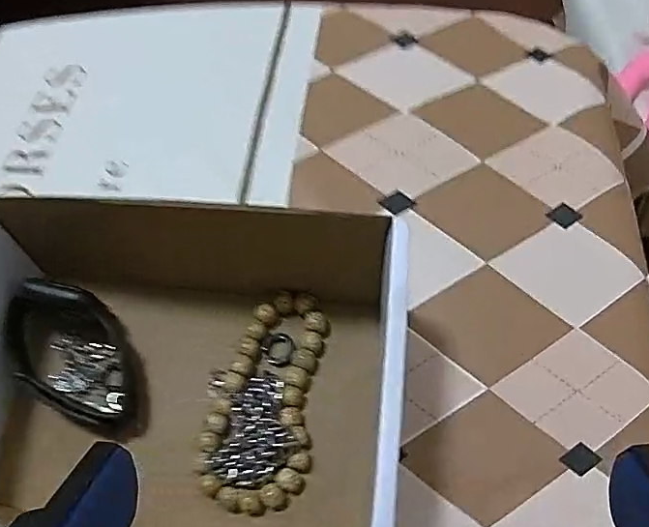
Distance from camera: which is greater, the spot at column 350, row 281 or the spot at column 593, row 89?
Answer:
spot at column 593, row 89
Find the distance between the spot at column 154, row 184 and the camera. Measure in centimeters. Leave out the unit.
Answer:
30.3
how far away is the spot at column 274, row 108 from the camera in this shot
Measure in centimeters. Leave out the unit.
Answer:
32.3
Find the depth of the spot at column 327, row 20. Measure in centimeters. Leave out the unit.
Answer:
35.8
Of the spot at column 126, row 61 and the spot at column 280, row 503, which sits deeper in the scene?
Answer:
spot at column 126, row 61
I'd like to know the distance between the spot at column 593, row 89 and the spot at column 327, row 20. Measure in centimeters. Leave out the unit.
Answer:
17.0
Distance from the spot at column 280, row 503 to the spot at column 350, row 281 (centimeters)? Leave out the unit.
Answer:
9.4
